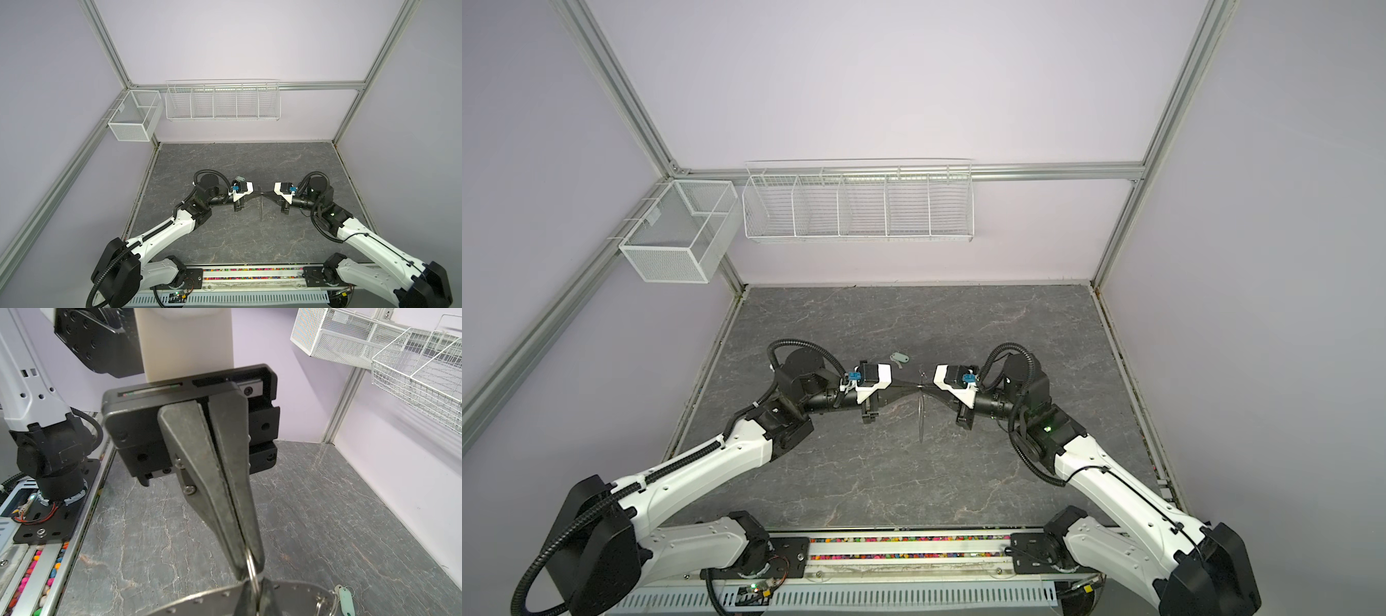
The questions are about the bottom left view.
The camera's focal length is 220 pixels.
Side of the pale-tagged key at (345, 603) with respect to the end effector: left or right?
Answer: Right
Along the line the hand is pointing, how far ahead of the fingertips does the pale-tagged key at (345, 603) lie? Roughly is fine.
Answer: 183 mm
how far is the pale-tagged key at (345, 603) off the gripper line vertically in the hand cam
Roughly is fine.
Answer: Down by 276 mm
